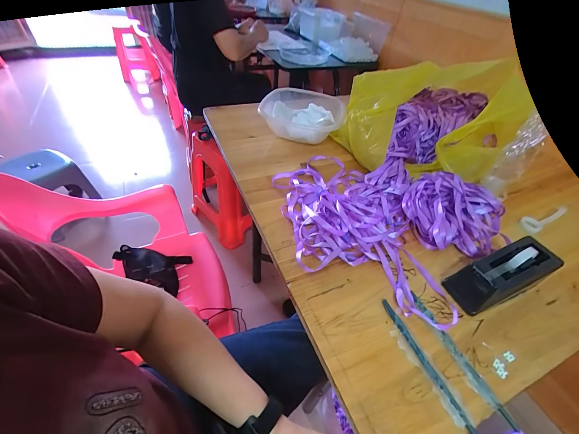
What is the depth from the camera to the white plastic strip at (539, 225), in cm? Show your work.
Edge pixels: (519, 223), (567, 210)
Physical span across the line of sight ≈ 9.9 cm
Span in pixels = √((567 − 519)² + (223 − 210)²) = 50 px
Focal length ≈ 260 px
Depth = focal length × physical span ÷ span in pixels = 260 × 9.9 ÷ 50 = 51.5 cm
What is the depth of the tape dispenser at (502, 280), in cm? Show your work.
Edge pixels: (455, 301), (546, 248)
Physical span across the line of sight ≈ 15.6 cm
Span in pixels = √((546 − 455)² + (301 − 248)²) = 105 px
Depth = focal length × physical span ÷ span in pixels = 260 × 15.6 ÷ 105 = 38.6 cm
